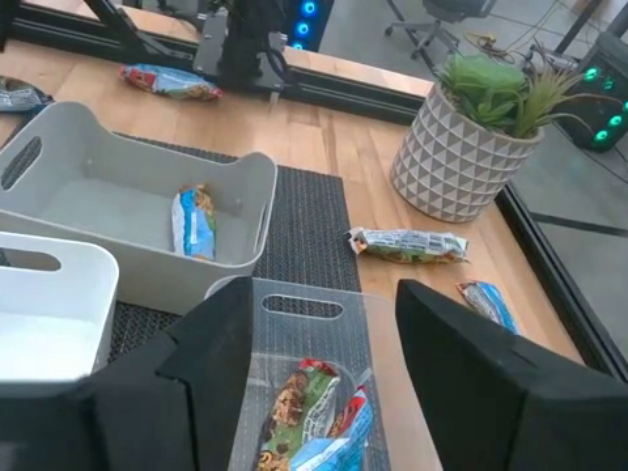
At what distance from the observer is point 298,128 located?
0.576 meters

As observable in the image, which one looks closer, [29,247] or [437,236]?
[29,247]

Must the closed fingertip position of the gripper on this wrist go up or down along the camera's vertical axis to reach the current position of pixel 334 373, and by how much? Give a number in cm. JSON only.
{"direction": "down", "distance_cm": 8.3}

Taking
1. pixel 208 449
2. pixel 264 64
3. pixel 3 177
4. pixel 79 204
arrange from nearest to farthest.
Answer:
pixel 208 449 < pixel 3 177 < pixel 79 204 < pixel 264 64

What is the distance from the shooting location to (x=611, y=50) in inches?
124.86

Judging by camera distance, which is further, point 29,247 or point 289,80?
point 289,80

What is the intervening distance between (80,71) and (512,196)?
588mm

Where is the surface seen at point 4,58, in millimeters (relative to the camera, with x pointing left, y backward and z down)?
(383, -492, -220)

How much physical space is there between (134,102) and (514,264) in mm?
498

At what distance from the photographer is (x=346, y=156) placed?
0.561m

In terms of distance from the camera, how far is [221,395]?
0.073 meters

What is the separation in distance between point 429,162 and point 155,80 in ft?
1.166

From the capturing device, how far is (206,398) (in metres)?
0.065

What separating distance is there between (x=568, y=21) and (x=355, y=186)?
4.252m

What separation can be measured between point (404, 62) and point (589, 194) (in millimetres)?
1546

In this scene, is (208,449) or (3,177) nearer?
(208,449)

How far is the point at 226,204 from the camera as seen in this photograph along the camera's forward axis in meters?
0.418

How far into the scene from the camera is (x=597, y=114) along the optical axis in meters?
3.183

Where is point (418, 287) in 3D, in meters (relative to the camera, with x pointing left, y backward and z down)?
(-0.024, -0.099, 0.012)

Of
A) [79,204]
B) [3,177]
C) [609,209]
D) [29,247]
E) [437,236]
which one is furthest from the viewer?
[609,209]

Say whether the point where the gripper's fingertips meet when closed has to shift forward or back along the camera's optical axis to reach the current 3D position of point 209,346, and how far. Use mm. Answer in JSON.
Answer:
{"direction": "back", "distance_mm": 42}

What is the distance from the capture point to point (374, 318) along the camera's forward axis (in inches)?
12.14

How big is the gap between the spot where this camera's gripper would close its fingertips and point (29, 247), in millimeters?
227

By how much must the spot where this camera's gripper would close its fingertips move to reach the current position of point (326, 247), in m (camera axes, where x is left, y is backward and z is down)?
(-0.008, -0.321, -0.006)

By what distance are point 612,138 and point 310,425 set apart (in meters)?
3.743

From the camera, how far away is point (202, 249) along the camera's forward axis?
0.352 metres

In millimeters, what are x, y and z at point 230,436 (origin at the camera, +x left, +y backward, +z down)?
(17, -83, 40)
